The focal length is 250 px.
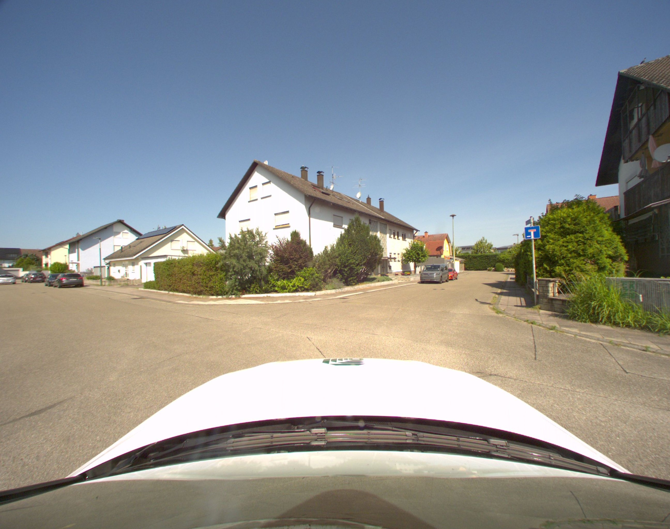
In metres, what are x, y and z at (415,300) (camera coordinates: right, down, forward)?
(3.47, 1.68, 11.50)

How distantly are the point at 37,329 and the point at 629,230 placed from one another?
75.9 ft

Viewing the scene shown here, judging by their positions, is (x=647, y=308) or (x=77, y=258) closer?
(x=647, y=308)

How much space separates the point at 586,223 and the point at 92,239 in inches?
2648

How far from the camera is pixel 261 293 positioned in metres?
13.8

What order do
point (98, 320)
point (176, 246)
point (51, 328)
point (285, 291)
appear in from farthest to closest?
point (176, 246)
point (285, 291)
point (98, 320)
point (51, 328)

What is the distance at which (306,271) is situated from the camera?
1492 cm

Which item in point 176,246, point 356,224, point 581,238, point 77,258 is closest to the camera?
point 581,238

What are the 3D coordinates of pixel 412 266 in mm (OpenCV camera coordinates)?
(10597, 530, 36361)

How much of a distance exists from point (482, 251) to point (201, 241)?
71.4 m

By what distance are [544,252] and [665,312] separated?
6.53m

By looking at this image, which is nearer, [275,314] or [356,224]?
[275,314]

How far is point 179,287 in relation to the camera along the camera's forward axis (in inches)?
598

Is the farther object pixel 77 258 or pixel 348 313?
pixel 77 258

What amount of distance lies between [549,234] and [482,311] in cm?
588

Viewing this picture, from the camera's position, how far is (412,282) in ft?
81.3

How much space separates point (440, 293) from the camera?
14.5m

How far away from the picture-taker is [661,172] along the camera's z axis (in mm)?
9508

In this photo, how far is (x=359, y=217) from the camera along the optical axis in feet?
79.3

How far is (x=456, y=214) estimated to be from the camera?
46121mm

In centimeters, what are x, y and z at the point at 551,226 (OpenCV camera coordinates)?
(940, -160, 1114)

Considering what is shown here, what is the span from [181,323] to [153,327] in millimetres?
674

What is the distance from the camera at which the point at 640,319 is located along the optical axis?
5.54 m
